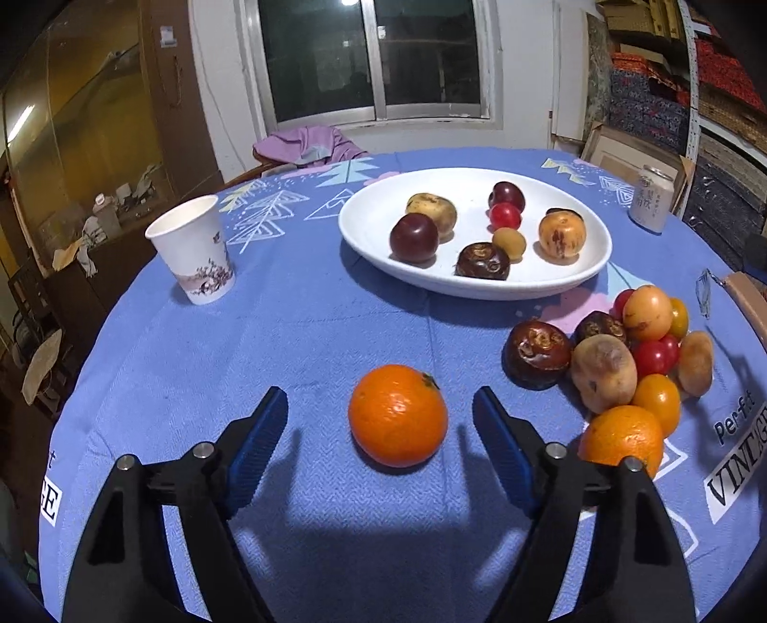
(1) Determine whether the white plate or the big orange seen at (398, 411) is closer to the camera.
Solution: big orange
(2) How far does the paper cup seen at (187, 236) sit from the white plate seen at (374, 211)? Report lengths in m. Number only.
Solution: 0.185
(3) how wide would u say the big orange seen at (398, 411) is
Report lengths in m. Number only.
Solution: 0.040
